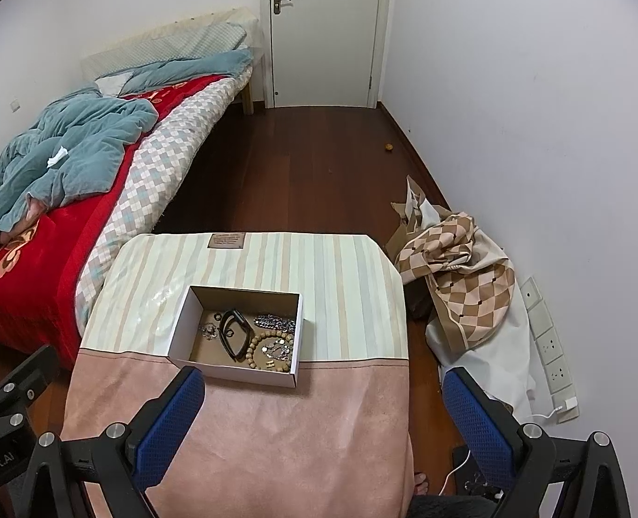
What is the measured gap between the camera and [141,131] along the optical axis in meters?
0.80

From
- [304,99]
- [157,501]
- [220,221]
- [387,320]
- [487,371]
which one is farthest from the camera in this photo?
[304,99]

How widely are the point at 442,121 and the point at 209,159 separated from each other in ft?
4.45

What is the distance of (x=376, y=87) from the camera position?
2.11 meters

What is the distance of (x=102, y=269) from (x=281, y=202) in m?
0.96

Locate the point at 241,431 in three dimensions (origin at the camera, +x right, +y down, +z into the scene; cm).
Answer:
(-11.0, 23.8, 33.9)

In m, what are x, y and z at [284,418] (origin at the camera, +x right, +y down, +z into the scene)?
(-0.049, 0.221, 0.356)

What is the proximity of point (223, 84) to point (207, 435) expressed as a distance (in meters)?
1.61

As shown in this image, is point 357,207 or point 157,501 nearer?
point 157,501

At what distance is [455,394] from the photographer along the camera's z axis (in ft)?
0.31

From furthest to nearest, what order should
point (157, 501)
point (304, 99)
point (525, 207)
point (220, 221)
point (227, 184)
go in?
point (304, 99) → point (227, 184) → point (220, 221) → point (525, 207) → point (157, 501)

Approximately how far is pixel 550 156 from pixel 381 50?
1.87 m

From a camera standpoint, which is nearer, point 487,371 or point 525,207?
point 487,371

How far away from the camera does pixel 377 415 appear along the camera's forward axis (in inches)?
14.19

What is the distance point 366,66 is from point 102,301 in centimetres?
237.9

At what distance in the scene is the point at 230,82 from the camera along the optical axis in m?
1.36

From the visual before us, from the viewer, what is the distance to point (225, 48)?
1595 mm

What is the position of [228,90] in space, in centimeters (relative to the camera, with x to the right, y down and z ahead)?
(-48.2, -91.4, 130.0)

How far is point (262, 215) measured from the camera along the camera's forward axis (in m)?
1.30

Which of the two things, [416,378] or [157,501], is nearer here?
[157,501]

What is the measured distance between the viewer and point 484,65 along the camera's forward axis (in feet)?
2.54

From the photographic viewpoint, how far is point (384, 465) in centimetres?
31.2

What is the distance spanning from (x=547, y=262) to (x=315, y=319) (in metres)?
0.69
